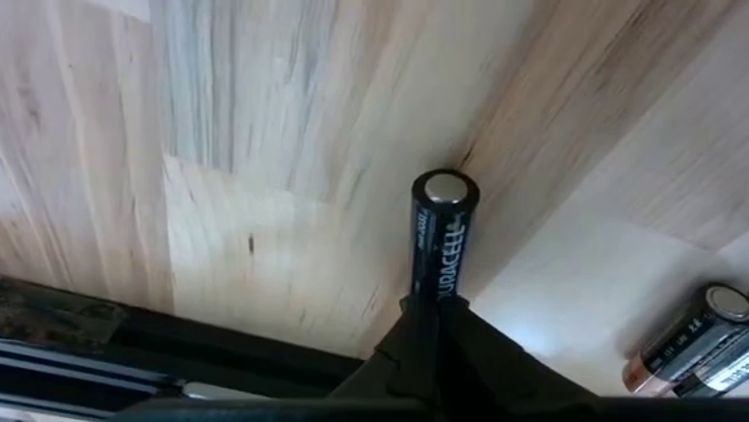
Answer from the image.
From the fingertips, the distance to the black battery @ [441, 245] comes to 2.9 cm.
